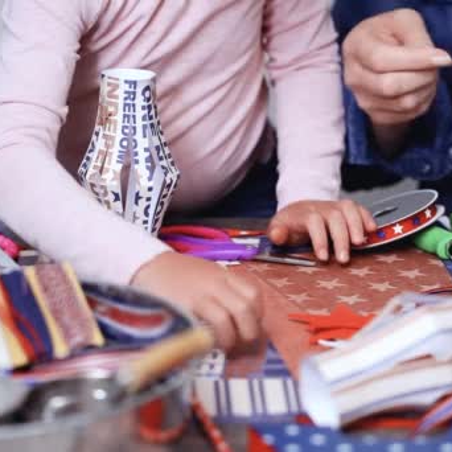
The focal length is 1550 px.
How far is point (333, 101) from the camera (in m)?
1.565
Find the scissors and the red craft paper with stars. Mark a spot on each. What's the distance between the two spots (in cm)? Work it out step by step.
Scissors: pixel (224, 245), depth ≈ 131.9 cm
Red craft paper with stars: pixel (340, 290), depth ≈ 124.0 cm
Gap across the image ≈ 10.2 cm
Depth gap = 131.9 − 124.0 = 7.9 cm
Total distance = √(gap across the image² + depth gap²) = √(10.2² + 7.9²) = 12.9 cm
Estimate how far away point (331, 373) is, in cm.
99.7
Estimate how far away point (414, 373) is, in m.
1.013
